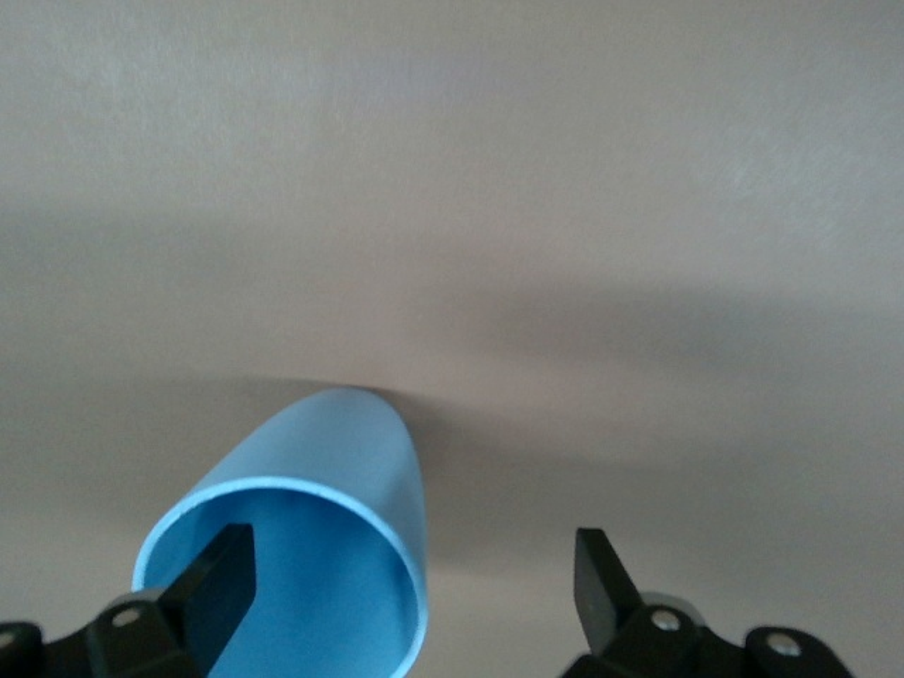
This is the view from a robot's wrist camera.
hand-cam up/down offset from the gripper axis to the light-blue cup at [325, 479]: up 2.5cm
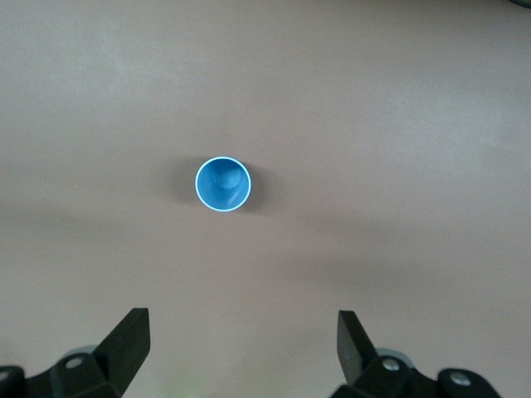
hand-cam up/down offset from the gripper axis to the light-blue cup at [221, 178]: up 5.1cm
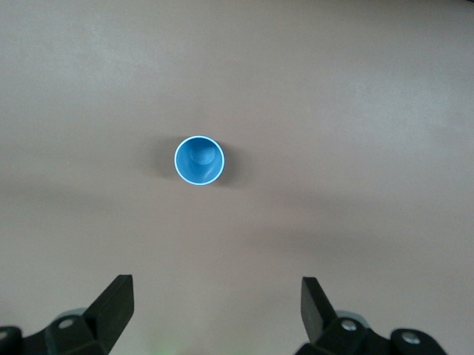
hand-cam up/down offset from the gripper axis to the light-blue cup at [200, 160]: up 4.8cm
